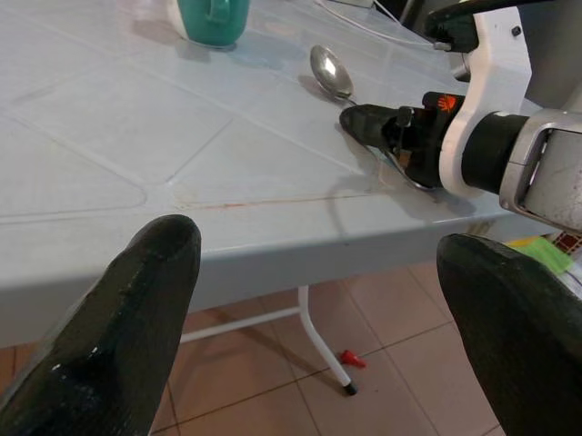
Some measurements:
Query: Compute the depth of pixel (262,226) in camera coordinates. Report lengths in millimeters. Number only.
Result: 183
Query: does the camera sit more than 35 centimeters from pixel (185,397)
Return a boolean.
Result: true
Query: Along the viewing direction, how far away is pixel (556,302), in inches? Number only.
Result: 2.5
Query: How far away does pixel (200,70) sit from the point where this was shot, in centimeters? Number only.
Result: 30.3
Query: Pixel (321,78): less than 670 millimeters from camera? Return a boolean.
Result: true
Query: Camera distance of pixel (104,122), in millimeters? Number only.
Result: 214
